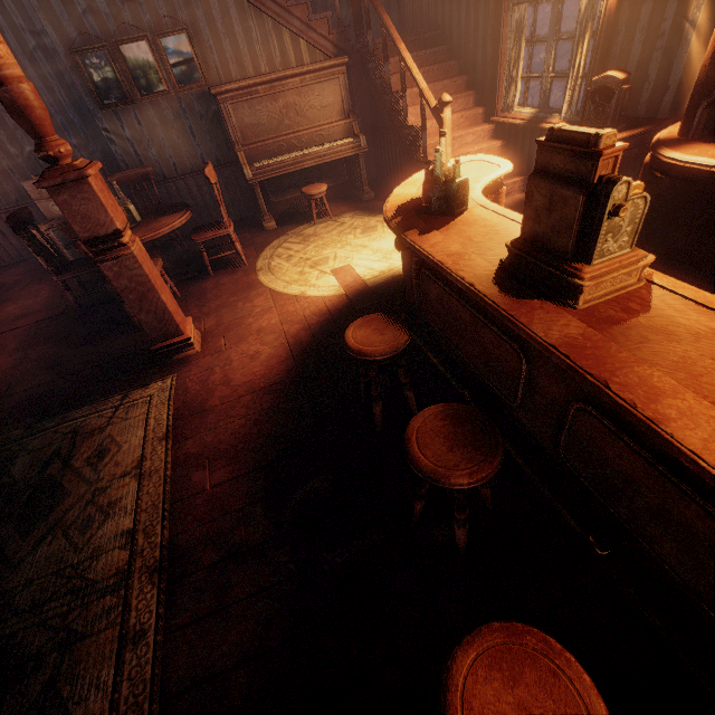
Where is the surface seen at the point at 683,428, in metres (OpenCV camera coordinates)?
(0.95, 0.21, 1.04)

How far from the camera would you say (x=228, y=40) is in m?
5.05

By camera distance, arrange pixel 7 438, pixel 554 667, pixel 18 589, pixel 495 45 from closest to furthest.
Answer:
pixel 554 667, pixel 18 589, pixel 7 438, pixel 495 45

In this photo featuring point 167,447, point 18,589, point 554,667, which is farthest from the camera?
point 167,447

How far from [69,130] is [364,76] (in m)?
4.98

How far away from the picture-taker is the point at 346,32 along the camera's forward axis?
17.6 feet

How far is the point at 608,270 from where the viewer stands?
1472 mm

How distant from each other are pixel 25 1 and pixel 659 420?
8633 mm

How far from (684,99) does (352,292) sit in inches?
132

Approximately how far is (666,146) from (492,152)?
2.75 meters

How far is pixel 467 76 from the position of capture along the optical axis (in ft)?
17.7

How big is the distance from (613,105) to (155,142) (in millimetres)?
5888

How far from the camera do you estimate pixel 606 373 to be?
1.24m

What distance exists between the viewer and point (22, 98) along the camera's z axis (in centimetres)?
220

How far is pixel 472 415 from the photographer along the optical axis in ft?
5.09

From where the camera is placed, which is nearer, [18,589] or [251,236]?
[18,589]

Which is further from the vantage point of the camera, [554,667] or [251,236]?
[251,236]

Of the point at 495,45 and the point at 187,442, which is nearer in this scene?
the point at 187,442

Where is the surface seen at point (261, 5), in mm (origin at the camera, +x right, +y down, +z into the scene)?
(-1313, -4845, 4914)

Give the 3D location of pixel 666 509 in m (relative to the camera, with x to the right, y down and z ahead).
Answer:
(1.06, 0.52, 1.23)

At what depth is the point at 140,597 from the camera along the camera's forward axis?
1.86 metres

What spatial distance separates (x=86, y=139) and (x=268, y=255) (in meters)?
4.30

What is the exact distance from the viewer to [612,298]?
1.54 metres
